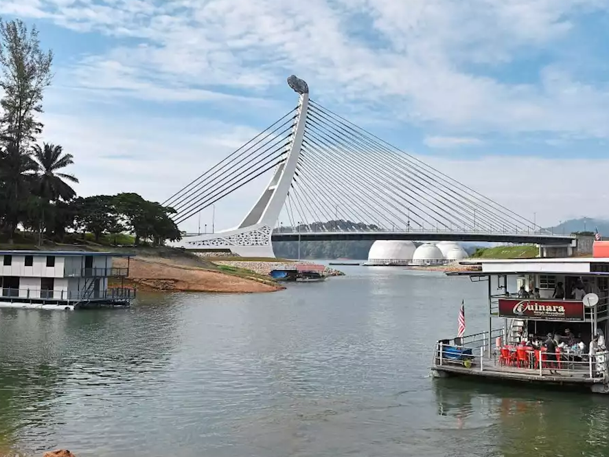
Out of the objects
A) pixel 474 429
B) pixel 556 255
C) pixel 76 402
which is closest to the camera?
pixel 474 429

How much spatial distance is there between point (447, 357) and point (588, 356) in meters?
5.89

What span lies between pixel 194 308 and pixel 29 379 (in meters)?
32.2

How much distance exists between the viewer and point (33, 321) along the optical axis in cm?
5152

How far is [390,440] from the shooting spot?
20674 mm

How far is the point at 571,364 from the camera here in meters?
26.2

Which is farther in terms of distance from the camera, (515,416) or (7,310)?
(7,310)

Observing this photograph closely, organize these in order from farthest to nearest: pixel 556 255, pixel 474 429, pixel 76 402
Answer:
1. pixel 556 255
2. pixel 76 402
3. pixel 474 429

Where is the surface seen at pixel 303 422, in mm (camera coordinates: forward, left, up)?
(22941, 19, -6615)

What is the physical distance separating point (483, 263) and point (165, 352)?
18.8 metres

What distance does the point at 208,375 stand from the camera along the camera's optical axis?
3132 cm

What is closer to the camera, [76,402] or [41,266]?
[76,402]

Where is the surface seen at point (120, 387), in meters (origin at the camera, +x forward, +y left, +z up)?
(28.65, 7.65, -6.66)

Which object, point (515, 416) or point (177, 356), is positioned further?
point (177, 356)

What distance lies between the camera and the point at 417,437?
68.8 ft

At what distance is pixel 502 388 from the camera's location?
26.6 m

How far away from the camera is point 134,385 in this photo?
29035mm

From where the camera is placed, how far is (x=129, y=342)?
136 ft

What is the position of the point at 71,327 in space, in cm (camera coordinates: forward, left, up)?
(4886, 1648, -701)

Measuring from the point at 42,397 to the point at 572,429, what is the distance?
64.2 ft

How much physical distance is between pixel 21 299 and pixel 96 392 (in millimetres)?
39915

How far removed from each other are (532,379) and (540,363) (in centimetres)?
71

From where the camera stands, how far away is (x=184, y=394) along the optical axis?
27.5 meters
